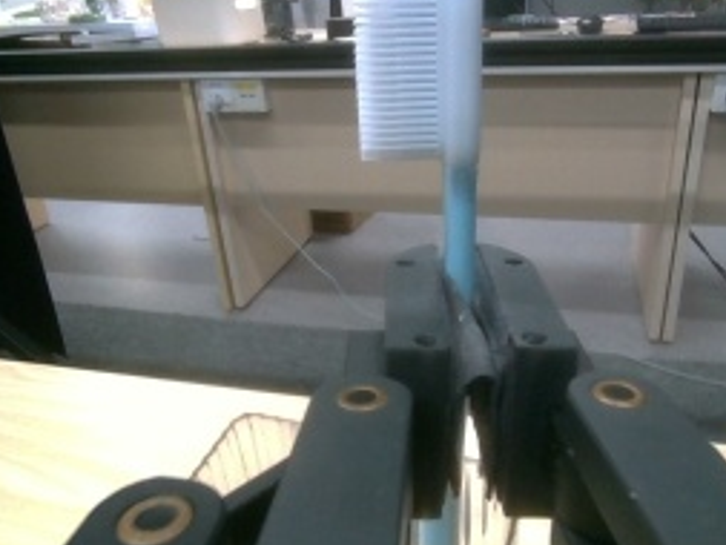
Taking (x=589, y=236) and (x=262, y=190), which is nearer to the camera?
(x=262, y=190)

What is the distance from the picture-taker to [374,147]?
95 mm

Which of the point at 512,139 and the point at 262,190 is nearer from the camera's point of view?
the point at 512,139

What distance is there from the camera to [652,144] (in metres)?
1.314

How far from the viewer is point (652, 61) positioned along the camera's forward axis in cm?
83.6

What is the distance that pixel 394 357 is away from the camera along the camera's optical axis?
8.0cm

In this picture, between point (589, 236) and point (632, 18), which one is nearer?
point (632, 18)

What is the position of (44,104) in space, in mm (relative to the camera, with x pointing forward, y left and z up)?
(1772, 888, 471)

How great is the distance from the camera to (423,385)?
80 millimetres

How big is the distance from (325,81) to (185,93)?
37.3 cm

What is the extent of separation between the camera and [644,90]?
49.96 inches

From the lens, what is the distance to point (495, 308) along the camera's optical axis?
87 mm

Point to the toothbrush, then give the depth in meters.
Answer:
(443, 84), 0.090 meters

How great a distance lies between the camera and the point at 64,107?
175.1 centimetres

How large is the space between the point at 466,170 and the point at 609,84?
1.355 meters

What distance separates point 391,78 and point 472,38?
0.043ft

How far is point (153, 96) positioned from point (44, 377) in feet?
4.274

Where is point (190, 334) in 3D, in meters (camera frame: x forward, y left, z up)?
(1.787, 0.482, -0.173)
